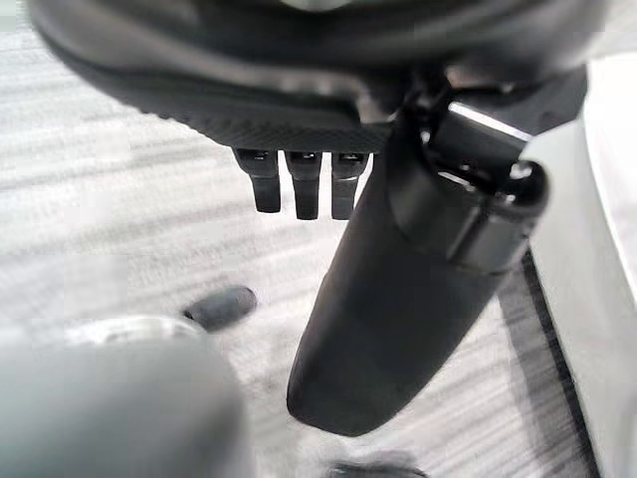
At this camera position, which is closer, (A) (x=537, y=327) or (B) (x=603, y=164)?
(B) (x=603, y=164)

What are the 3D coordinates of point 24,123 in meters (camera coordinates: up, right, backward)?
(0.227, -0.555, -0.535)

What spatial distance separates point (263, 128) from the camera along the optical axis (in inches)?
2.84

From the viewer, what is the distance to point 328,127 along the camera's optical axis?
2.65 inches

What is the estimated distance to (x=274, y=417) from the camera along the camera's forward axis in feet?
1.822

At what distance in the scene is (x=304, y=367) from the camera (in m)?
0.082

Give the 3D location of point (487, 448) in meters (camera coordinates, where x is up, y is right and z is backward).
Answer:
(-0.433, 0.338, -0.660)

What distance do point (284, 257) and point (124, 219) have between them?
0.956 ft

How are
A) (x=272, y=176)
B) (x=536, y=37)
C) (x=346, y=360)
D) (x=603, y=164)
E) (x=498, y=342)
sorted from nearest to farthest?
(x=536, y=37) → (x=346, y=360) → (x=272, y=176) → (x=603, y=164) → (x=498, y=342)

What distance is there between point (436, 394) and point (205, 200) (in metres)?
0.626

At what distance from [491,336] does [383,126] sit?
2.519 feet

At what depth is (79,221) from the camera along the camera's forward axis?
53.1 centimetres

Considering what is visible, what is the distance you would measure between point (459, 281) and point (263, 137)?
59mm

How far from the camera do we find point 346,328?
0.222 ft

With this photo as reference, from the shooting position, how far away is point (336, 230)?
63.8 centimetres

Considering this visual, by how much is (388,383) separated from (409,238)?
0.036 metres

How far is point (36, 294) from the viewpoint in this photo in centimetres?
50.0

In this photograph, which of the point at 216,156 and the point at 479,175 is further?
the point at 216,156

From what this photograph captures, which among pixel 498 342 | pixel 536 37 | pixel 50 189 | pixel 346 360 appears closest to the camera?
pixel 536 37

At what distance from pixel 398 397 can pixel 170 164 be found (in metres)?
0.633

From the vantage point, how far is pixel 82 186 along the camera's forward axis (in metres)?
0.540

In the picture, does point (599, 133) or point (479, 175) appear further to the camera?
point (599, 133)

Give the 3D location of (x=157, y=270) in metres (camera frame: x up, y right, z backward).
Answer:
(-0.036, -0.314, -0.543)
